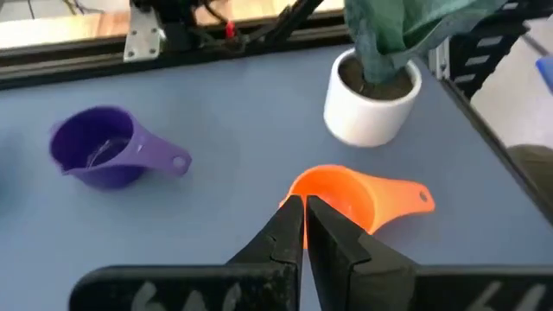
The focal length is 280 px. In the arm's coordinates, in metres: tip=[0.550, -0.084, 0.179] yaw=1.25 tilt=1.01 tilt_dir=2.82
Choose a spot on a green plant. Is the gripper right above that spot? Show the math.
Green plant: pixel (385, 41)
Going straight down, the gripper lands at: (290, 300)
Offset right in the picture: about 0.083 m
Offset up in the picture: about 0.180 m
Picture right, in the arm's axes = (cos(yaw), sin(yaw)) = (cos(1.25), sin(1.25)) = (0.315, 0.949)
Picture up, in the arm's axes = (-sin(yaw), cos(yaw)) = (-0.949, 0.315)
Move = offset right * picture right + offset up * picture up = 0.083 * (0.315, 0.949) + 0.180 * (-0.949, 0.315) = (-0.145, 0.135) m
New position = tip + move = (0.550, -0.084) + (-0.145, 0.135) = (0.405, 0.051) m
Distance to move = sqrt((-0.145)^2 + 0.135^2) = 0.198 m
Lined up (within 0.02 m)? 0.198 >= 0.02, so no
